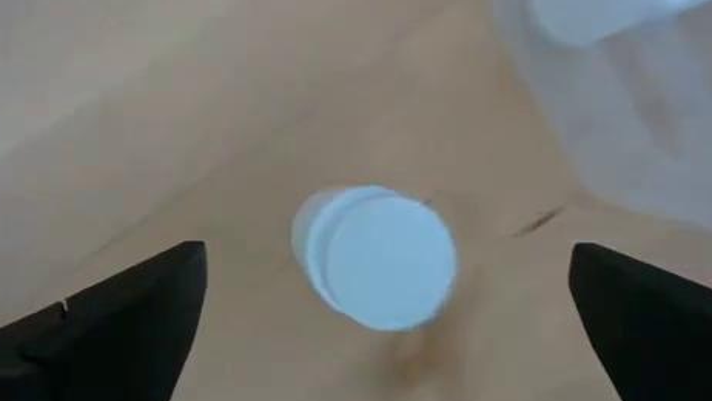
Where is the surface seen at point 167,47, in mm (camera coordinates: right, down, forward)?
(-75, -61, 190)

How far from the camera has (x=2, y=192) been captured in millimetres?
178

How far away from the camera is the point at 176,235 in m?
0.194

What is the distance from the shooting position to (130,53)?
0.614ft

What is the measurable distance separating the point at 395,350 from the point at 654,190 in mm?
146

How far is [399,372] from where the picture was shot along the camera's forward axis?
0.715 ft

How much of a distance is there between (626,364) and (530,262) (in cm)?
14.6

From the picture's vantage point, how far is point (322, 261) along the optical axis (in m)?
0.140

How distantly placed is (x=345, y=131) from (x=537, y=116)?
0.089 metres

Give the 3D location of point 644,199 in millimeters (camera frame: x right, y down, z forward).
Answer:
(137, -1, 245)

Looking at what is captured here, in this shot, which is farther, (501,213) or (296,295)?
(501,213)

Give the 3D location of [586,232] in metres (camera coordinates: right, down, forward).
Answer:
(0.106, 0.014, 0.238)

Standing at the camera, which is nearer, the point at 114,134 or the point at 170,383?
the point at 170,383

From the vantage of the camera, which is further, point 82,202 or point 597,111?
point 597,111

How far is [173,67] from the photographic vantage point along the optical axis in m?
0.191

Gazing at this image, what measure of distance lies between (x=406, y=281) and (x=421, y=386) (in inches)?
3.80

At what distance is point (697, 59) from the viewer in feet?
0.819

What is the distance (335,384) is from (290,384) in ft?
0.062

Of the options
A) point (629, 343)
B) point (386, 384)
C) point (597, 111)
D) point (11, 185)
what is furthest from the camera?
point (597, 111)

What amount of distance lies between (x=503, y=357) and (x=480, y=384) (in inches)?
0.63

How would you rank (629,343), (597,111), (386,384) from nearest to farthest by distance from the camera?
1. (629,343)
2. (386,384)
3. (597,111)

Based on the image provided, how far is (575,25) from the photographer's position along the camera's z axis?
0.188 meters

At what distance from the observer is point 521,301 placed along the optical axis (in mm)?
231
